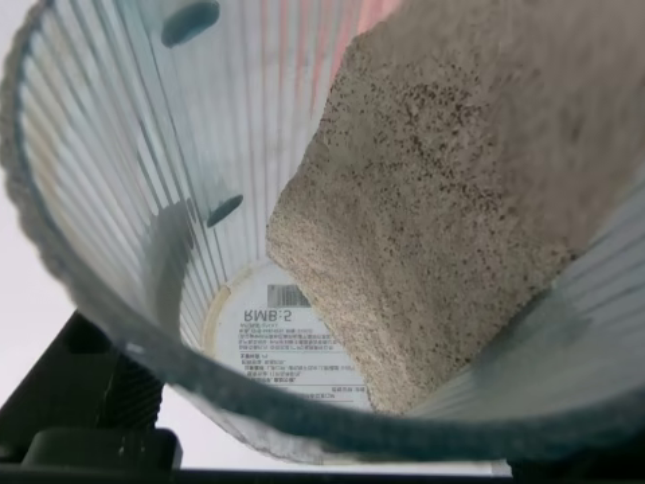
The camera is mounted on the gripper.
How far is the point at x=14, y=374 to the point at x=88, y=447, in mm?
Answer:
316 millimeters.
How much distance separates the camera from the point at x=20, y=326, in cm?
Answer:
29.7 centimeters.
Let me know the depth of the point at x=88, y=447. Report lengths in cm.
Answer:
5.8 centimeters.
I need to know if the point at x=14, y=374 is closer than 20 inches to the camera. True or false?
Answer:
True.
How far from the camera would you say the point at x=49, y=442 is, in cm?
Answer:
5.7 centimeters.
